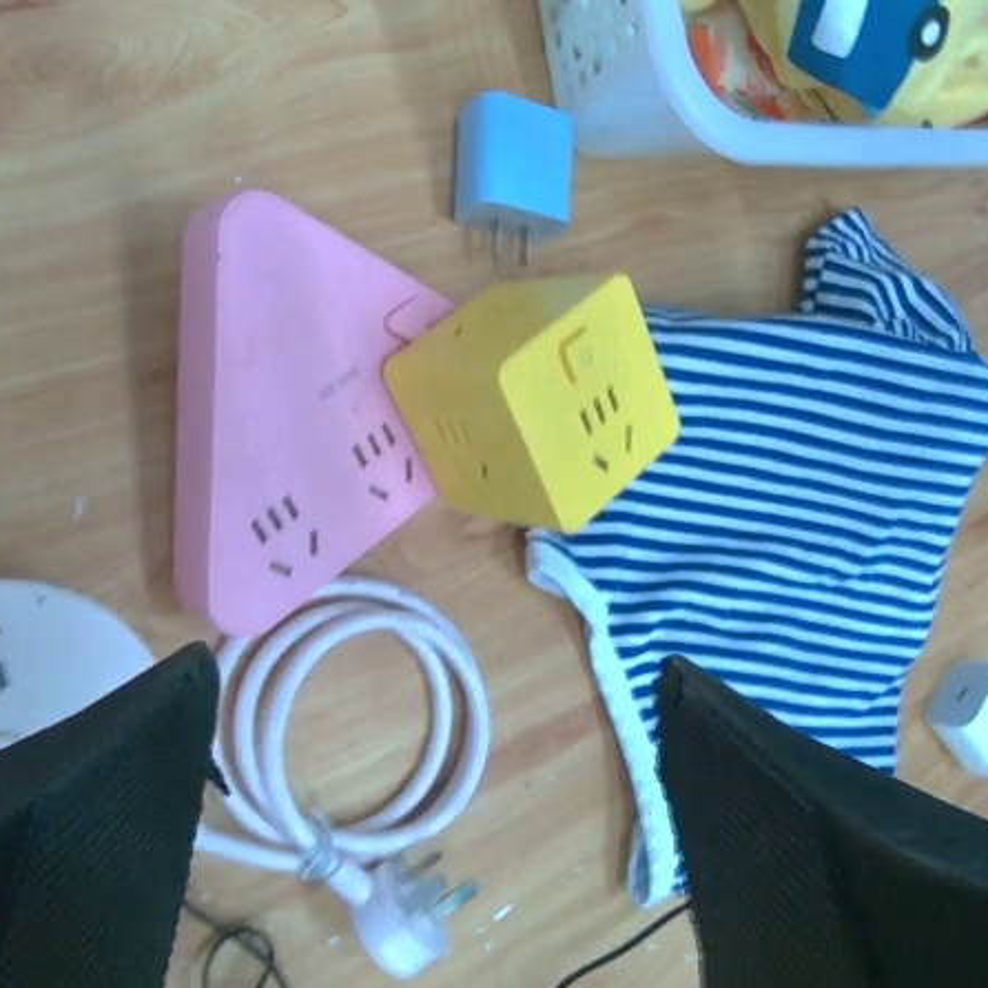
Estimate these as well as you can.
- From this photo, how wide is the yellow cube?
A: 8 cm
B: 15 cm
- A: 8 cm
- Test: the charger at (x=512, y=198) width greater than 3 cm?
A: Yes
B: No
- A: Yes
